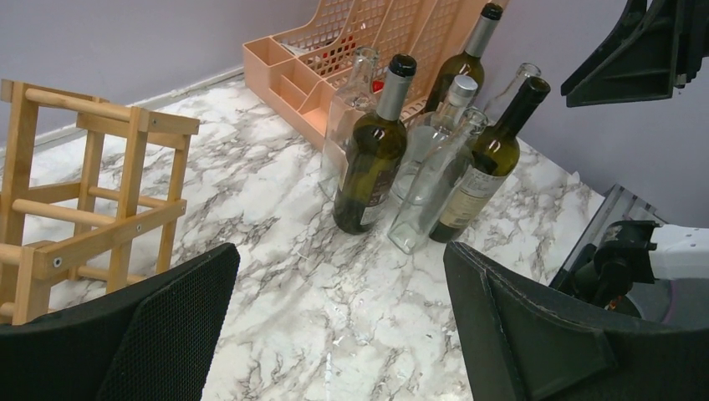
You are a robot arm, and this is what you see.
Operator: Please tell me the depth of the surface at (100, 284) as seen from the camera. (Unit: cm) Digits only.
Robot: 46.3
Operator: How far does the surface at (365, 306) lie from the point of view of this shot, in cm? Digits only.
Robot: 51.5
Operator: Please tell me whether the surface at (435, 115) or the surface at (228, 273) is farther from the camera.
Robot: surface at (435, 115)
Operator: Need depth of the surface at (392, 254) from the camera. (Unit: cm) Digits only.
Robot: 57.4
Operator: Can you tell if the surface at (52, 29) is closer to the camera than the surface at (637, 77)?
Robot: No.
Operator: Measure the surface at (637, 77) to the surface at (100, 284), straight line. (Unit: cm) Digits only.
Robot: 64.1
